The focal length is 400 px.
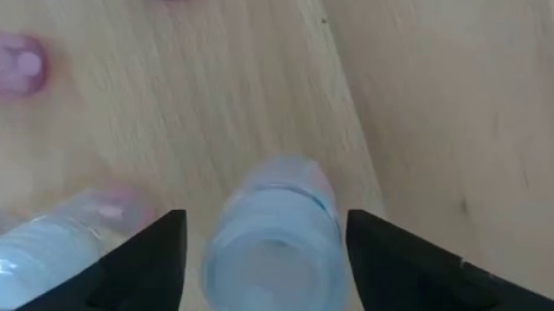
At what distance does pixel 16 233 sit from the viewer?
3.80 inches

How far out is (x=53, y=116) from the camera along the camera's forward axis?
14.5cm

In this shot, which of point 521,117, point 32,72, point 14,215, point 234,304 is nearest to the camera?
point 234,304

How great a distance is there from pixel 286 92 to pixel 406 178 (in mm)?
80

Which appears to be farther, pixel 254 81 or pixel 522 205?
pixel 522 205

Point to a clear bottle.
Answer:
[273,256]

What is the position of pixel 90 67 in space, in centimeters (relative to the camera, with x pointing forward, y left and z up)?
(14.1, 6.9, 3.3)

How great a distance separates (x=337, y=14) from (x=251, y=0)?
0.178ft

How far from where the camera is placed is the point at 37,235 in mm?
96

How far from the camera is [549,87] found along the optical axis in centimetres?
17.4

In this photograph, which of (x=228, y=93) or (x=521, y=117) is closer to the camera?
(x=228, y=93)

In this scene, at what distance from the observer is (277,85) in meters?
0.138

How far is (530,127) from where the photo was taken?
178 mm

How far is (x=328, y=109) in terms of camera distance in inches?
5.43

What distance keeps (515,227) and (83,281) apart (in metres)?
0.185

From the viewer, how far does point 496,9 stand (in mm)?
170

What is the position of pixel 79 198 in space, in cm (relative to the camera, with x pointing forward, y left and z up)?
(15.1, 7.9, -1.7)

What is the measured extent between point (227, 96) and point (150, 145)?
3.5 cm
